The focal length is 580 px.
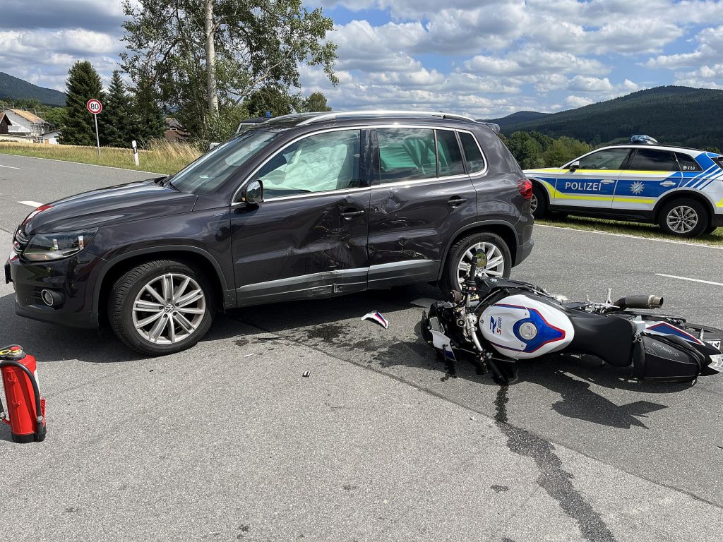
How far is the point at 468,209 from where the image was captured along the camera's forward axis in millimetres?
5367

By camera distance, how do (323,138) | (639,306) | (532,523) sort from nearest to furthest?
(532,523) < (639,306) < (323,138)

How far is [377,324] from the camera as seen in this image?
207 inches

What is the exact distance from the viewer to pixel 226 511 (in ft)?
8.66

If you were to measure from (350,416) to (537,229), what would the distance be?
26.8 feet

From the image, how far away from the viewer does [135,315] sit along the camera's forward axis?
424 centimetres

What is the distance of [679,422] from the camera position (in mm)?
3525

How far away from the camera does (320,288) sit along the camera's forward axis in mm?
4816

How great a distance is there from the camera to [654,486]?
2875 millimetres

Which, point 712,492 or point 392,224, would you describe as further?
point 392,224

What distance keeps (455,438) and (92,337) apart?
316cm

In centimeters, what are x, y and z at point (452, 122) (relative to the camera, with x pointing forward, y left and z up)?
(555, -88, 143)

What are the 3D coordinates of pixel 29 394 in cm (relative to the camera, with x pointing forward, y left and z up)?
(314, 180, -67)

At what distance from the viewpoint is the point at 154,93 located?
31.5m

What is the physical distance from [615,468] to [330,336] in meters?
2.53

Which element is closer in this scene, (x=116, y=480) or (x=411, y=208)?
(x=116, y=480)

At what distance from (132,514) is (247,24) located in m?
30.7

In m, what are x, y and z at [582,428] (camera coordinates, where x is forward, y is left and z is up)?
(3.42, -1.31, -0.93)

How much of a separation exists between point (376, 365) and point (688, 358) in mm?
2077

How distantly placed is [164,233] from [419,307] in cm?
260

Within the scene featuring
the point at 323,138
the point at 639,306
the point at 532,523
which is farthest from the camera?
the point at 323,138

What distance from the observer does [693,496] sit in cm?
279
